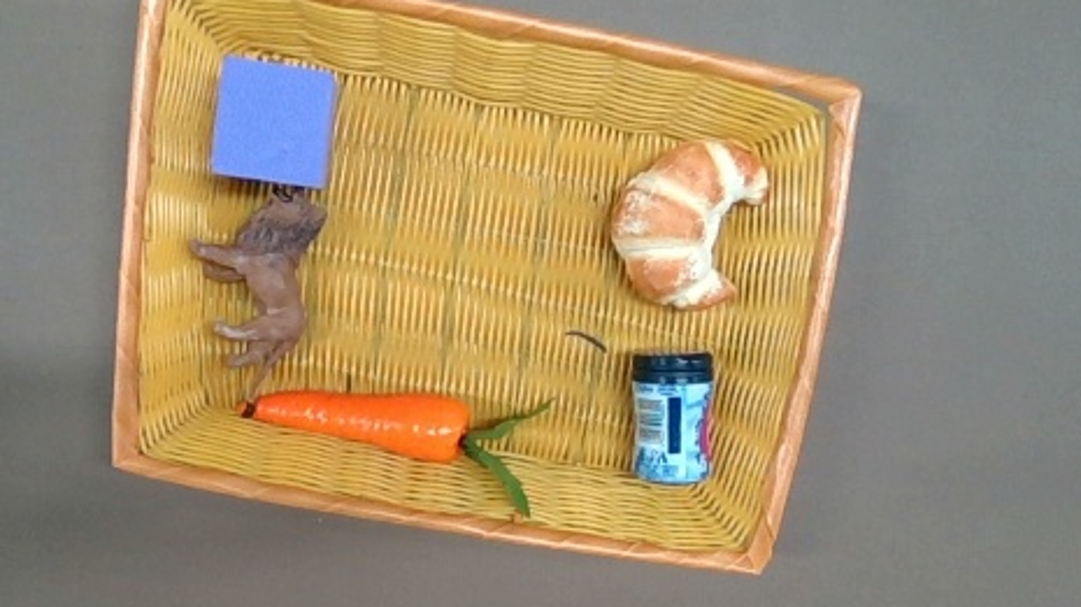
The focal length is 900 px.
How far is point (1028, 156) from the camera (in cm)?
56.1
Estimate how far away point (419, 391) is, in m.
0.574
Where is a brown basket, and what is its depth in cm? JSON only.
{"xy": [489, 133], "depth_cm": 54.9}
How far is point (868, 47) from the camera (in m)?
0.548
